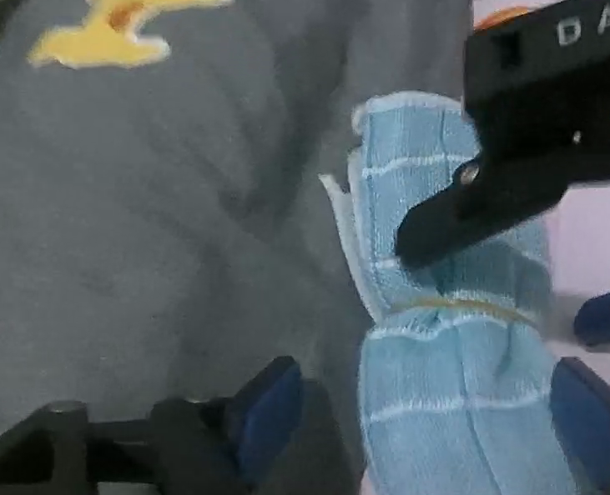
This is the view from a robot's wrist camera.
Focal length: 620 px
farther from lens, pixel (68, 206) or pixel (267, 7) = pixel (267, 7)
pixel (608, 215)–pixel (267, 7) distance (cm) = 16
pixel (66, 213) or pixel (608, 215) nearer camera = pixel (66, 213)
pixel (66, 213) to pixel (138, 0) dist (cm) = 9
closest to lens, pixel (259, 29) or pixel (529, 38) = pixel (529, 38)
depth reading for pixel (138, 0) (cm) = 22
